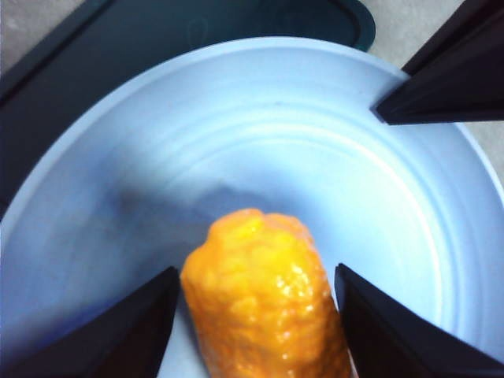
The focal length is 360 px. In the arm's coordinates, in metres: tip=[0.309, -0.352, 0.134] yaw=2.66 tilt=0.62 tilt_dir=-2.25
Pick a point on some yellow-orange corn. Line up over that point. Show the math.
Yellow-orange corn: pixel (264, 303)
Spot straight below the gripper: (260, 275)
Gap right in the image ≈ -0.003 m
Gap up in the image ≈ -0.008 m
Image right, in the arm's axes = (cos(yaw), sin(yaw)) = (cos(2.66), sin(2.66)) = (-0.886, 0.463)
Image up, in the arm's axes = (-sin(yaw), cos(yaw)) = (-0.463, -0.886)
Move = gap right × image right + gap up × image up = -0.003 × (-0.886, 0.463) + (-0.008) × (-0.463, -0.886) = (0.006, 0.006) m
Target = tip + move = (0.309, -0.352) + (0.006, 0.006) = (0.315, -0.346) m
Distance to move = √(0.006² + 0.006²) = 0.008 m
Already lined up (within 0.02 m)? 0.008 < 0.02, so yes
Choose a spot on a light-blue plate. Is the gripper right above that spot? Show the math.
Light-blue plate: pixel (315, 142)
Spot straight below the gripper: (260, 275)
Gap right in the image ≈ 0.025 m
Gap up in the image ≈ 0.055 m
Image right, in the arm's axes = (cos(yaw), sin(yaw)) = (cos(2.66), sin(2.66)) = (-0.886, 0.463)
Image up, in the arm's axes = (-sin(yaw), cos(yaw)) = (-0.463, -0.886)
Move = gap right × image right + gap up × image up = 0.025 × (-0.886, 0.463) + 0.055 × (-0.463, -0.886) = (-0.048, -0.037) m
Target = tip + move = (0.309, -0.352) + (-0.048, -0.037) = (0.261, -0.389) m
Distance to move = √((-0.048)² + (-0.037)²) = 0.061 m
Lined up (within 0.02 m)? 0.061 ≥ 0.02, so no
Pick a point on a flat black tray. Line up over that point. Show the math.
Flat black tray: pixel (157, 39)
Spot straight below the gripper: (260, 275)
Gap right in the image ≈ -0.056 m
Gap up in the image ≈ 0.156 m
Image right, in the arm's axes = (cos(yaw), sin(yaw)) = (cos(2.66), sin(2.66)) = (-0.886, 0.463)
Image up, in the arm's axes = (-sin(yaw), cos(yaw)) = (-0.463, -0.886)
Move = gap right × image right + gap up × image up = -0.056 × (-0.886, 0.463) + 0.156 × (-0.463, -0.886) = (-0.023, -0.164) m
Target = tip + move = (0.309, -0.352) + (-0.023, -0.164) = (0.286, -0.516) m
Distance to move = √((-0.023)² + (-0.164)²) = 0.166 m
Already lined up (within 0.02 m)? 0.166 ≥ 0.02, so no
